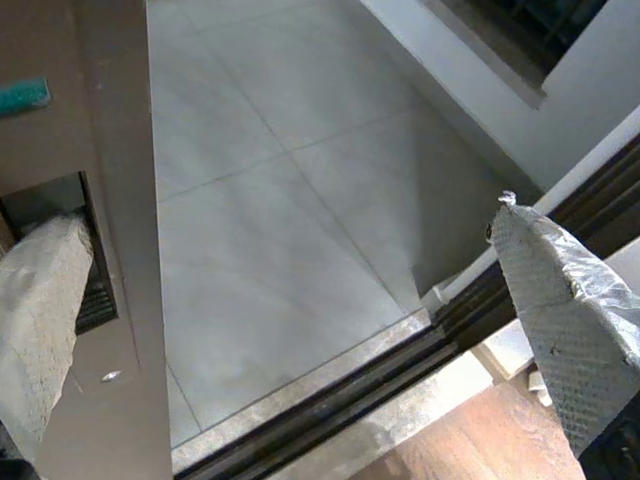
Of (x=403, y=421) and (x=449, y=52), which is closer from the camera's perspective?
(x=403, y=421)

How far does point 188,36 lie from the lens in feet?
5.38

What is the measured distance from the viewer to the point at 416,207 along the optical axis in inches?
59.49

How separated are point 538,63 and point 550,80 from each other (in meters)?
0.10

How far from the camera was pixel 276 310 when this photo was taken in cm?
124.6

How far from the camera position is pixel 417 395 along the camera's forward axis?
119.5 centimetres

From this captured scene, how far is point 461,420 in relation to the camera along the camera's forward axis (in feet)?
3.95

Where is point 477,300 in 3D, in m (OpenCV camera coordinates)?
(0.333, 0.132, 1.149)

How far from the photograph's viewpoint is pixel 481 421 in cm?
121.3

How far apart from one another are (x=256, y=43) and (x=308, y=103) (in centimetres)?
29.9

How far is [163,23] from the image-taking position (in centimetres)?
164.2

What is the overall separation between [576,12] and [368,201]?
732 millimetres

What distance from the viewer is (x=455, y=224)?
1512 mm

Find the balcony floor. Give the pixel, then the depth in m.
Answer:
(281, 193), 1.422 m

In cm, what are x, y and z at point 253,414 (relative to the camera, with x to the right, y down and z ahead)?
(-15.1, 39.1, 112.0)

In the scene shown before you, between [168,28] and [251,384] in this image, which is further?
[168,28]

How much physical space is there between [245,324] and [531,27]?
1193 mm
